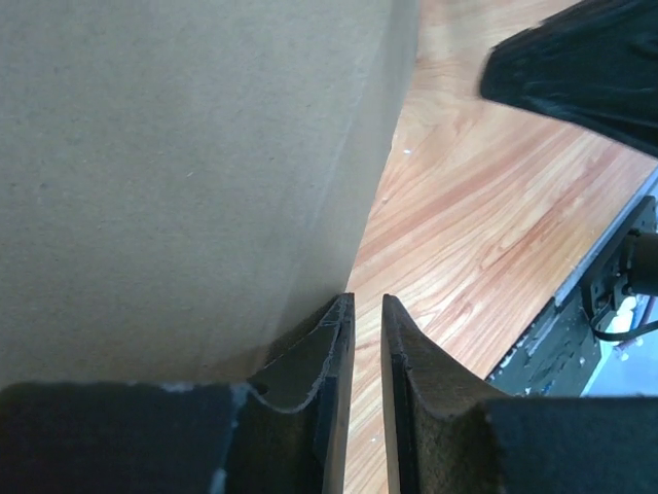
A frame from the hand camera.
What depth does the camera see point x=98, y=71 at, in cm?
8.3
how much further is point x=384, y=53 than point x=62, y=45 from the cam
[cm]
3.9
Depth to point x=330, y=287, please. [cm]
12.9
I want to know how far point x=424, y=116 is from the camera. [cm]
21.8
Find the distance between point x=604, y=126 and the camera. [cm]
11.1
